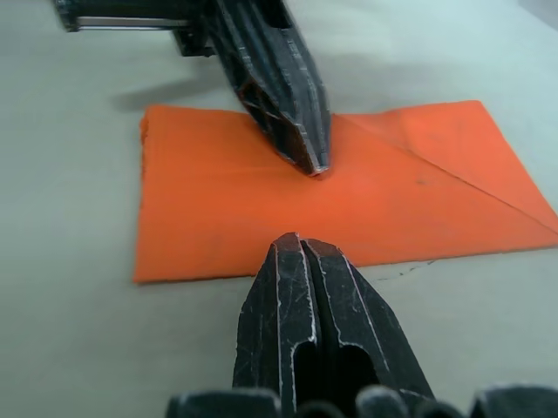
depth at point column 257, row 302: 0.069 metres.
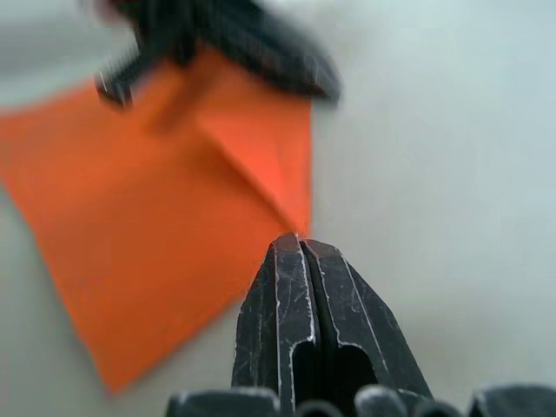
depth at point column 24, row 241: 0.126 metres.
